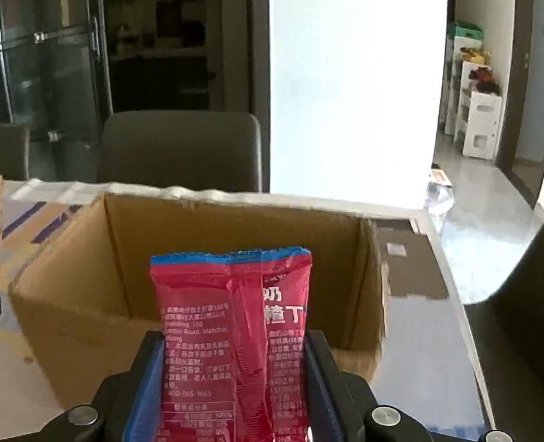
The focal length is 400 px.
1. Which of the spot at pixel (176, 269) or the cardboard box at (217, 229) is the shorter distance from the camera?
spot at pixel (176, 269)
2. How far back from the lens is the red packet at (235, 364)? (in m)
0.106
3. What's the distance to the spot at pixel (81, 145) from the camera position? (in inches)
68.3
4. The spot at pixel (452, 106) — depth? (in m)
3.558
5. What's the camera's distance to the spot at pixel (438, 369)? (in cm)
34.9
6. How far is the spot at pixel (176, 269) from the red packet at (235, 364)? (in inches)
1.3
